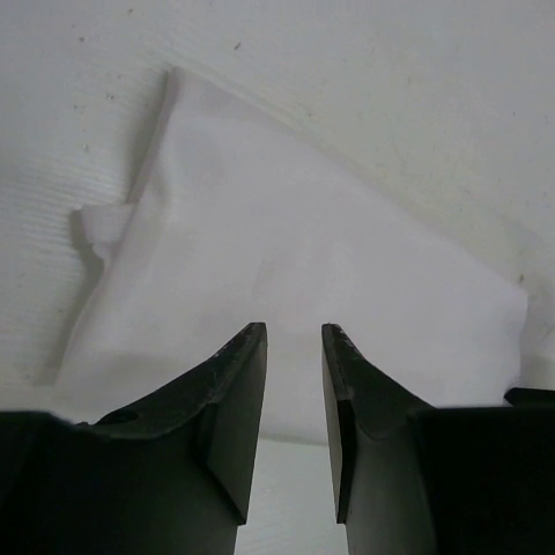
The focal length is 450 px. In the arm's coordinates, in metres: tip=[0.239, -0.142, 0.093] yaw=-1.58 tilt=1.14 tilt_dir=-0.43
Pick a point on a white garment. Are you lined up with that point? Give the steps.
White garment: at (249, 228)
Going straight down, the gripper lands at: (181, 332)
Offset right in the image ≈ 0.036 m
Offset up in the image ≈ 0.054 m
Image right, in the arm's axes = (cos(yaw), sin(yaw)) = (cos(-1.58), sin(-1.58)) = (-0.009, -1.000)
Image up, in the arm's axes = (-sin(yaw), cos(yaw)) = (1.000, -0.009)
Move = offset right × image right + offset up × image up = 0.036 × (-0.009, -1.000) + 0.054 × (1.000, -0.009) = (0.054, -0.036) m
Target = tip + move = (0.239, -0.142) + (0.054, -0.036) = (0.293, -0.178) m
Distance to move = √(0.054² + (-0.036)²) = 0.065 m
Lined up (within 0.02 m)? 0.065 ≥ 0.02, so no
